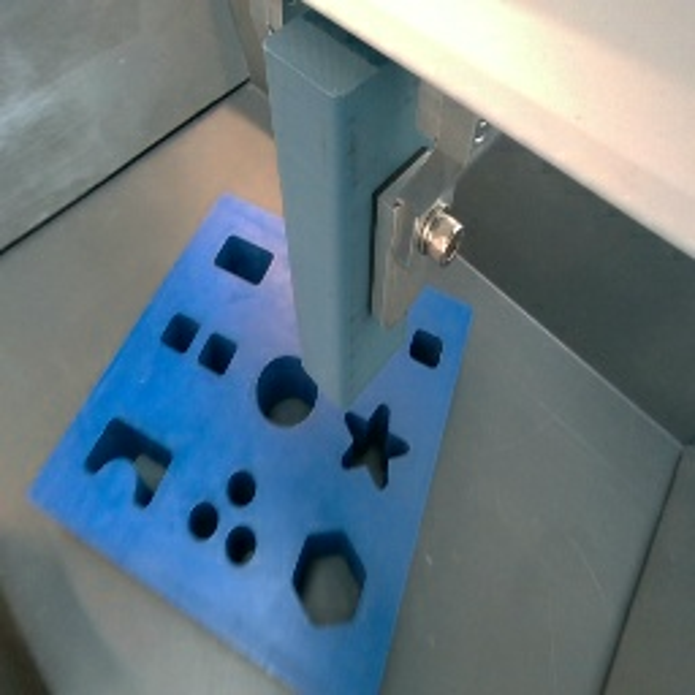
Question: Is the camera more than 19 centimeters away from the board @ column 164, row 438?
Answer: yes

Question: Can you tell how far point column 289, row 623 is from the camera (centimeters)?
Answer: 23.6 centimeters

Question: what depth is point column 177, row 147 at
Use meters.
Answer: 0.472 meters

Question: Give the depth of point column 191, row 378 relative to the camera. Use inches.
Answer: 11.7 inches

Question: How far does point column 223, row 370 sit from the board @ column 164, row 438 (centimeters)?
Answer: 6.9 centimeters

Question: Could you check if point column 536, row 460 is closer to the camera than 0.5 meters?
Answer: yes

